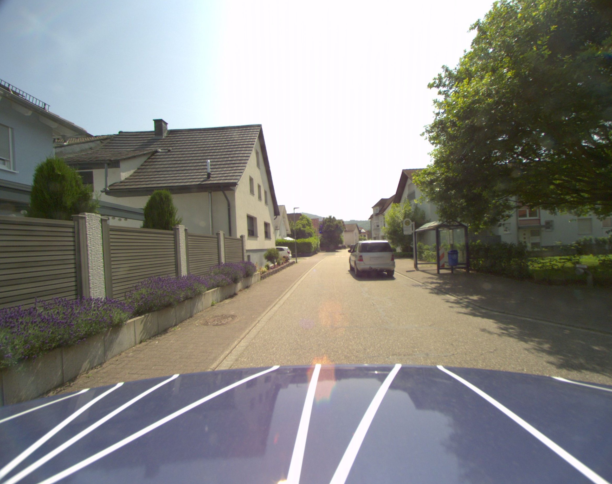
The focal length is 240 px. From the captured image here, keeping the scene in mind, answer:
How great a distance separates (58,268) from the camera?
3.54 metres

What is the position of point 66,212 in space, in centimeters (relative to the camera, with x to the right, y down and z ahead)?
(-370, -45, 390)

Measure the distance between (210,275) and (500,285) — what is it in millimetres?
9780

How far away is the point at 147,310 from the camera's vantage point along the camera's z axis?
418 centimetres

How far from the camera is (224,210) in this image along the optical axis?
1168cm

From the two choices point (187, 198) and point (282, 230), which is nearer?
point (187, 198)

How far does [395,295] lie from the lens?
7.60 m

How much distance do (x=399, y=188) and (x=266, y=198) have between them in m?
18.2

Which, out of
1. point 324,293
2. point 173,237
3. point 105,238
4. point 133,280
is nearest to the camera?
point 105,238

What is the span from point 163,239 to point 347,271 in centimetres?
1100

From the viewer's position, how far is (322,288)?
30.7ft

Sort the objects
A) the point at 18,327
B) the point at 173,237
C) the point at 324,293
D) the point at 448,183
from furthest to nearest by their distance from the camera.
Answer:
the point at 448,183 > the point at 324,293 > the point at 173,237 > the point at 18,327

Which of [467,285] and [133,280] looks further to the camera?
[467,285]

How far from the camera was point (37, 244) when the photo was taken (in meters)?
3.33

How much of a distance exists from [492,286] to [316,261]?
57.4 ft

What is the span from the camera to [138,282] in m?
4.91

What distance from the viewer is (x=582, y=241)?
17.5 meters

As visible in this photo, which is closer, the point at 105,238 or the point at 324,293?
the point at 105,238

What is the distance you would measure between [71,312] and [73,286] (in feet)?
1.62

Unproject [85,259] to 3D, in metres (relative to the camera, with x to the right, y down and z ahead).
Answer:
(-3.44, 0.27, 3.90)

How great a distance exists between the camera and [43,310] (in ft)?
11.0

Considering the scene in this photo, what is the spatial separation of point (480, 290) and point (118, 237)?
9766 mm

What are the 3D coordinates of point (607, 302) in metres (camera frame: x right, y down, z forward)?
(7.28, 1.44, 5.29)
